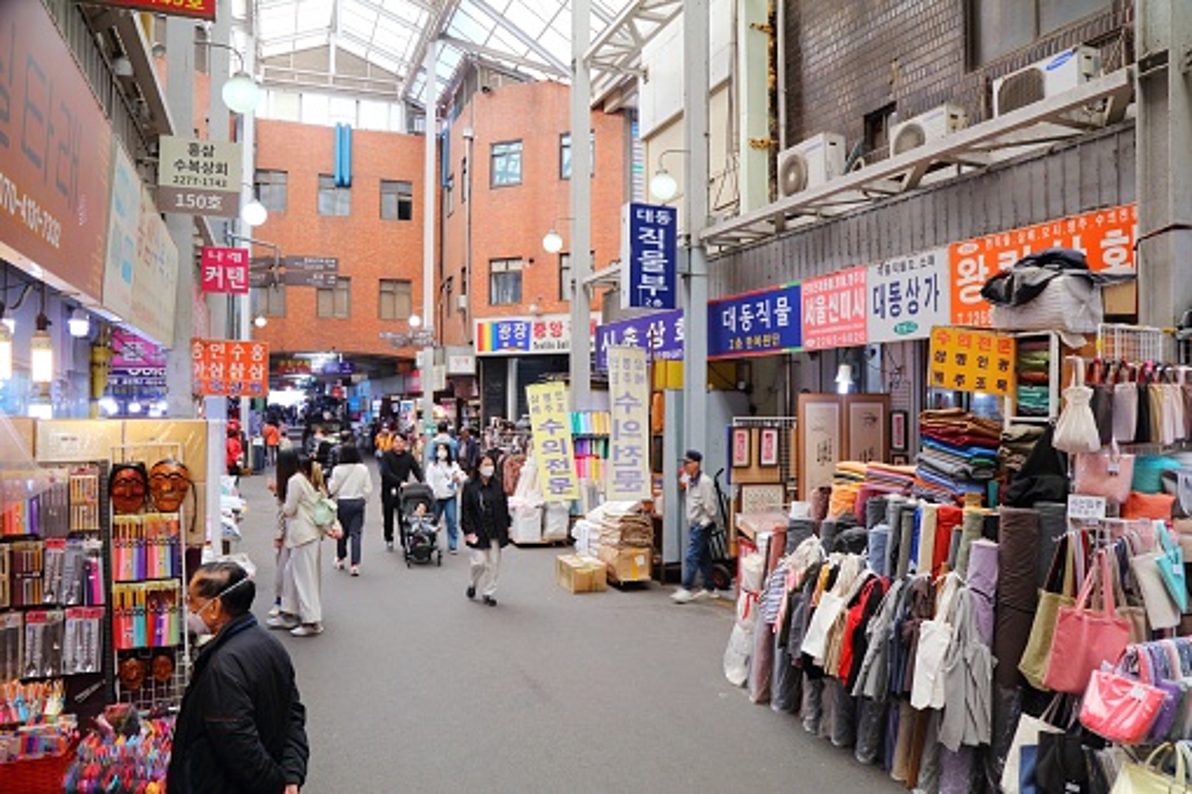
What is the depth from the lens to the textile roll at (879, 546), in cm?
599.2
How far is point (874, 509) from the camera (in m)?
6.348
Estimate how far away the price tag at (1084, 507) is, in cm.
464.8
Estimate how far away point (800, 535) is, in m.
6.996
